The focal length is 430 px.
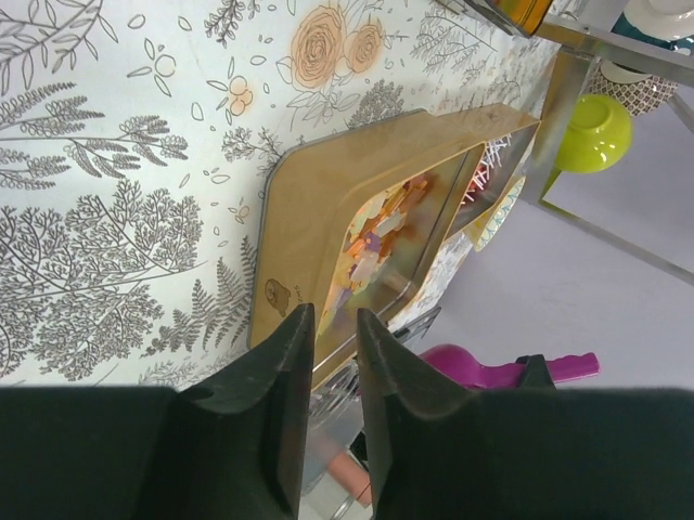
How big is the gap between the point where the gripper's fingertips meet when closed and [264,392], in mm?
77

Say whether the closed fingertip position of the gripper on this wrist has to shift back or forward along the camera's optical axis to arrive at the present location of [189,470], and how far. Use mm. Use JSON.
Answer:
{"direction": "back", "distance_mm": 106}

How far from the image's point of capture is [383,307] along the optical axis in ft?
1.40

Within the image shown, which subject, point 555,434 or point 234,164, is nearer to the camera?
point 555,434

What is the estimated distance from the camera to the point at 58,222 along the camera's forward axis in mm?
155

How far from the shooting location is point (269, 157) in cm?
22.8

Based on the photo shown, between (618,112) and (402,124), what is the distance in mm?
397

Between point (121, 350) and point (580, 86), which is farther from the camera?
point (580, 86)

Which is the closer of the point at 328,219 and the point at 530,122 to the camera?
the point at 328,219

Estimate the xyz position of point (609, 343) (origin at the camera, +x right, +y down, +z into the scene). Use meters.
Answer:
(0.531, 0.157, 0.824)

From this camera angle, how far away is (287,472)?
95 millimetres

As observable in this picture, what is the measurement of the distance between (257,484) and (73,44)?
0.14m

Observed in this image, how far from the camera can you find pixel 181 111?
0.558 ft

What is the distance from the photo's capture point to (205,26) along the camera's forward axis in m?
0.16

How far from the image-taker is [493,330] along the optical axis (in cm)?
93.5

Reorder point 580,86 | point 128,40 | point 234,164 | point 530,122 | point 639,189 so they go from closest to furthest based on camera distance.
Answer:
point 128,40, point 234,164, point 580,86, point 530,122, point 639,189

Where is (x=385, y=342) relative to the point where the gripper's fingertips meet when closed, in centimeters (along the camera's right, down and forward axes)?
(1.3, 0.2, -4.4)

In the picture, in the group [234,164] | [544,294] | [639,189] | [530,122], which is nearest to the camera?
[234,164]

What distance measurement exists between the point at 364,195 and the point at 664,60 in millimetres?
287

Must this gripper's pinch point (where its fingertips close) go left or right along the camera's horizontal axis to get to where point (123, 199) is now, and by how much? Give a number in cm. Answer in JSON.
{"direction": "left", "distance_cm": 8.6}

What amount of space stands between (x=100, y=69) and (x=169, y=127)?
0.114 ft

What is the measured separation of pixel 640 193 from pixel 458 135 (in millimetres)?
659

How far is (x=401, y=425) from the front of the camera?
0.06 meters

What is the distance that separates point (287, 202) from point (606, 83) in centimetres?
58.0

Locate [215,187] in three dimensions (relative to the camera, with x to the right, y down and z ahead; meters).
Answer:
(-0.060, -0.037, 0.209)

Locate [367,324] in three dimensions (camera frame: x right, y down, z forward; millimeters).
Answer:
(8, 18, 123)

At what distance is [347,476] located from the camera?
1057mm
